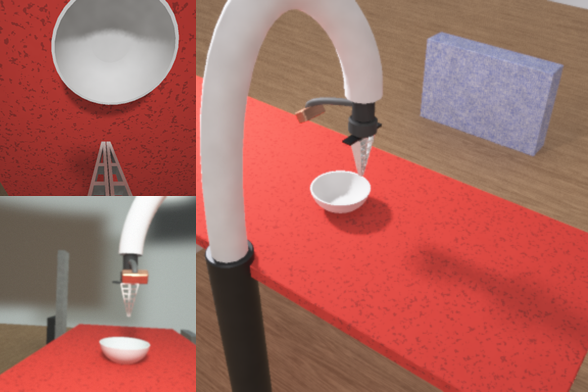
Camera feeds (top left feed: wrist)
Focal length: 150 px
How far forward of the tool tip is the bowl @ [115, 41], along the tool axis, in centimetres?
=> 10.4 cm.
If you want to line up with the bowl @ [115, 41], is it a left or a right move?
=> Right.
